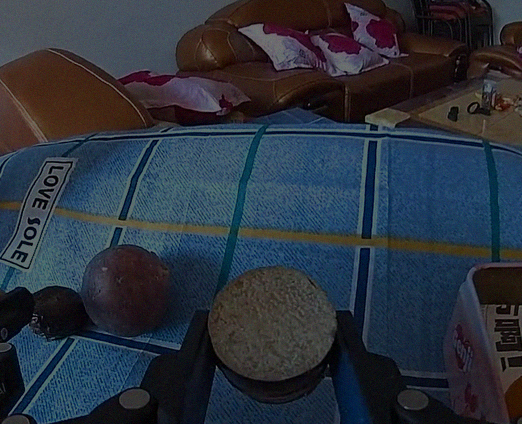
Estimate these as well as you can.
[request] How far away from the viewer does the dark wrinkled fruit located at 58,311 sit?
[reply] about 20 cm
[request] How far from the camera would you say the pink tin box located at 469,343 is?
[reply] about 14 cm
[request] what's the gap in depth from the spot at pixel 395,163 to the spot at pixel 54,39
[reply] about 158 cm
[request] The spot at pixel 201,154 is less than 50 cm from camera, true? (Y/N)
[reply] Y
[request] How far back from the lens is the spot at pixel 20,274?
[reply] about 25 cm
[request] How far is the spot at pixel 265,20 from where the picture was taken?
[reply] about 233 cm
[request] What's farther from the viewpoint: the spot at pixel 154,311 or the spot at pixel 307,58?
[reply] the spot at pixel 307,58
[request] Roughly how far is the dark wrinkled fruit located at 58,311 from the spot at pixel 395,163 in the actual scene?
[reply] about 22 cm
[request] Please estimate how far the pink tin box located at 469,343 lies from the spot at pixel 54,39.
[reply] about 228 cm
